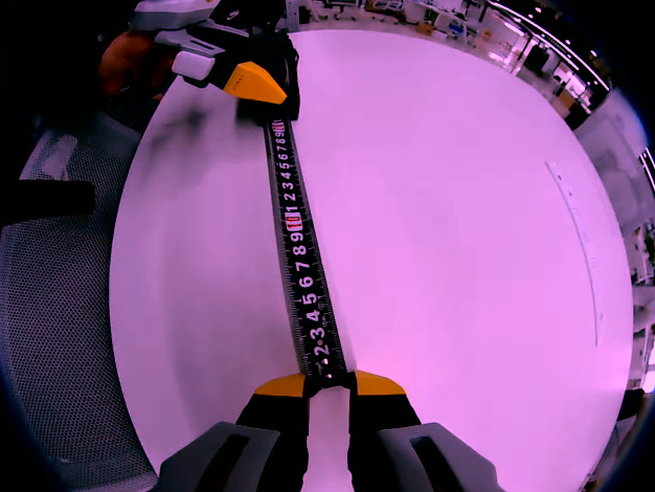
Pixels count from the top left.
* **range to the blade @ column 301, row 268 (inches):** 4.8
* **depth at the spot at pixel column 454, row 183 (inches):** 6.7
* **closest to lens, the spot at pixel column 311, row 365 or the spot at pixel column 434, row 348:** spot at pixel column 311, row 365
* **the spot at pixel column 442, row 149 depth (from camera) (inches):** 7.3
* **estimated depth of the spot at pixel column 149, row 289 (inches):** 5.4
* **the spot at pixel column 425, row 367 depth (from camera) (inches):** 4.9
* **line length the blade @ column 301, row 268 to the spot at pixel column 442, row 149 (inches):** 7.1
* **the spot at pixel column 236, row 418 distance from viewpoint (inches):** 4.3
